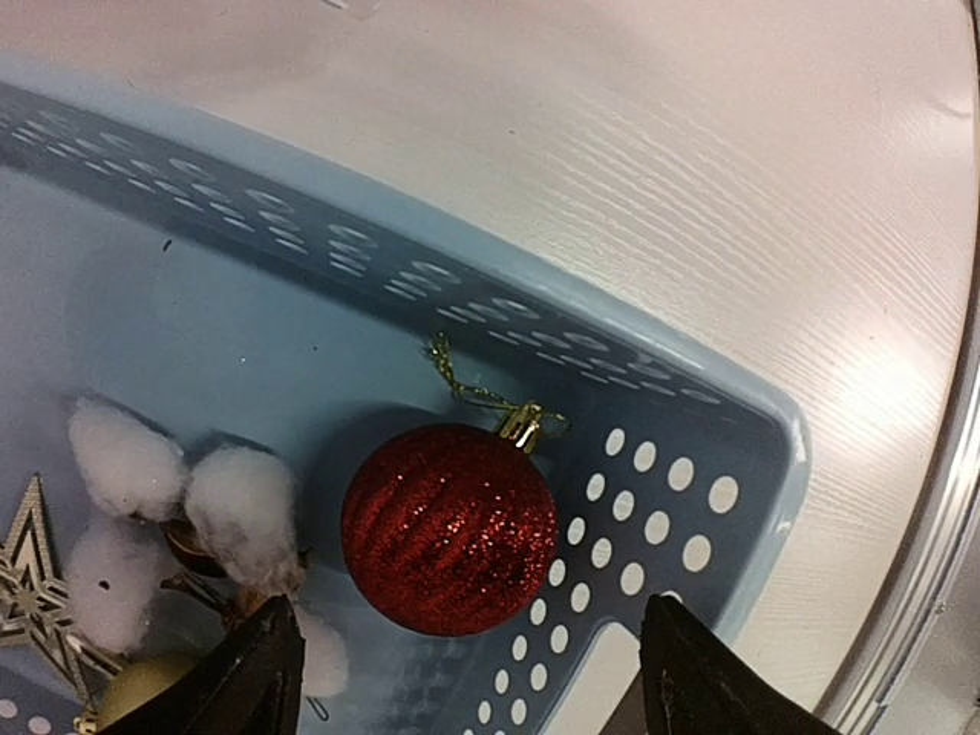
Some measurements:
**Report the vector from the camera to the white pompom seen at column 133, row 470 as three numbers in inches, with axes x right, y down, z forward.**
(-3.5, 1.2, 4.5)

